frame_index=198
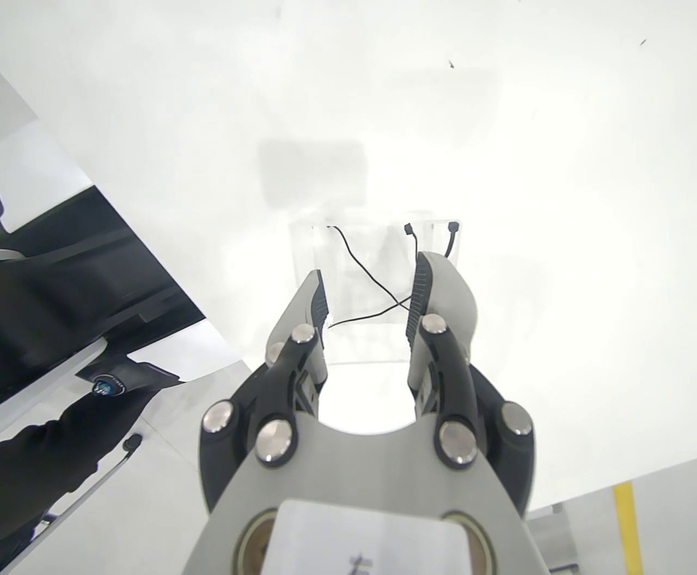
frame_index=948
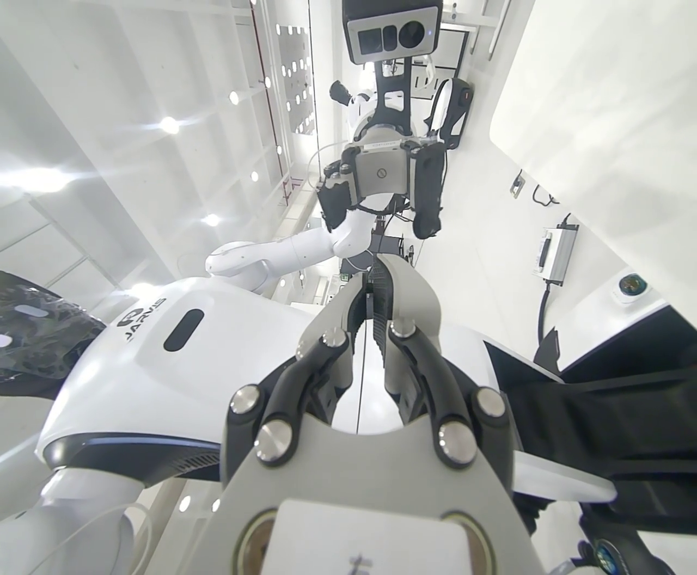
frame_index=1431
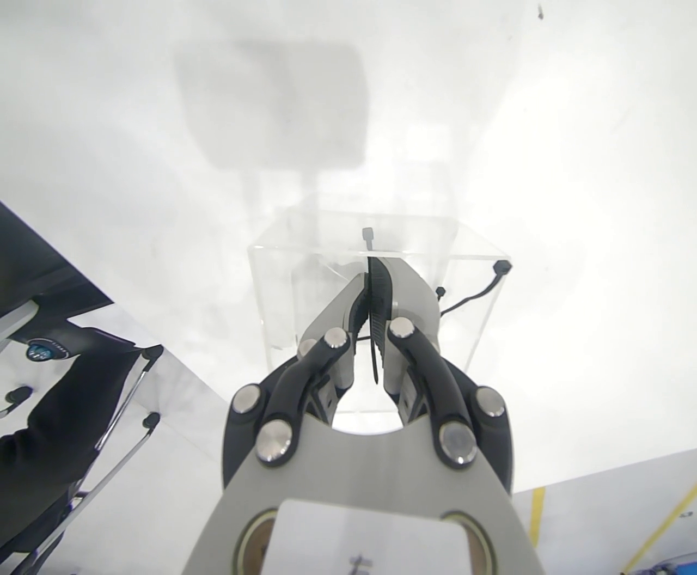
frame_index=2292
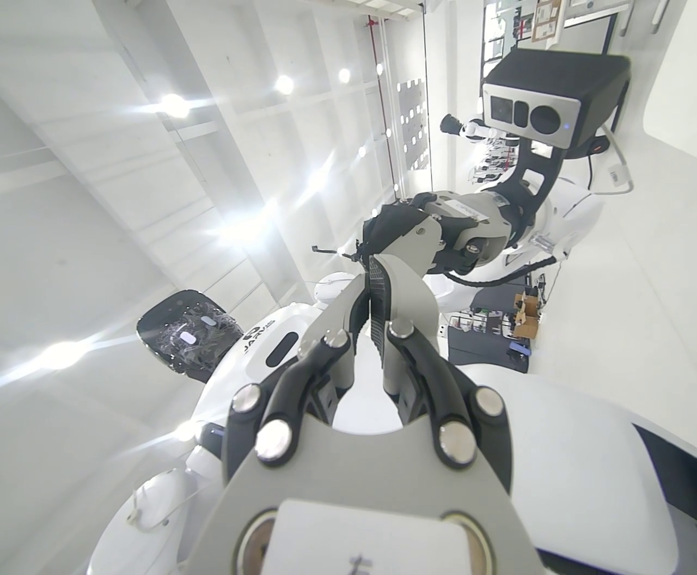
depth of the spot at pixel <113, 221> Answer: About 3.295 m from the camera.
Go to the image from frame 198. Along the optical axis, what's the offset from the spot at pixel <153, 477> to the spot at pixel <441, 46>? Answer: My estimate is -1.062 m.
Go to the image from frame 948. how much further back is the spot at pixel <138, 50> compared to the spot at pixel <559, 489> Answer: 3.322 m more distance.
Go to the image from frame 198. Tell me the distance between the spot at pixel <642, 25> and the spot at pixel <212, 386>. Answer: Best guess: 1.385 m.
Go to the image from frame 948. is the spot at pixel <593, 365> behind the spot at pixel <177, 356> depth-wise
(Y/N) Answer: Y
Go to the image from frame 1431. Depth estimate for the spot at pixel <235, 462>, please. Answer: Estimated at 0.059 m.
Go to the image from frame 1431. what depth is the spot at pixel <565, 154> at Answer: It's about 0.115 m away.
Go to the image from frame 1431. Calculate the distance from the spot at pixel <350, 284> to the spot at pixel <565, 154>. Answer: That's roughly 0.119 m.
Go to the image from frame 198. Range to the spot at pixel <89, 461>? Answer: It's about 0.516 m away.
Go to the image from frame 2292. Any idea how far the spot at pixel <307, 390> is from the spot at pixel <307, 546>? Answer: Roughly 0.031 m in a straight line.
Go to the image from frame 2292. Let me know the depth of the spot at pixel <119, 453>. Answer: Looks like 3.534 m.
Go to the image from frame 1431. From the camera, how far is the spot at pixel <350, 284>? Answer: I'd say 0.113 m.
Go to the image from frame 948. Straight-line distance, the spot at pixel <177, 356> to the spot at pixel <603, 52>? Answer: Roughly 0.676 m in a straight line.
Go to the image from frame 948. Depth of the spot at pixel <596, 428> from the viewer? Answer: Estimated at 0.494 m.
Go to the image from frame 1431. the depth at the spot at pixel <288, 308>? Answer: I'd estimate 0.151 m.
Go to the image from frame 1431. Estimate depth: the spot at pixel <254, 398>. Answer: 0.069 m or so.
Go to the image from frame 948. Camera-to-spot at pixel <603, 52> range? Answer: About 0.300 m from the camera.
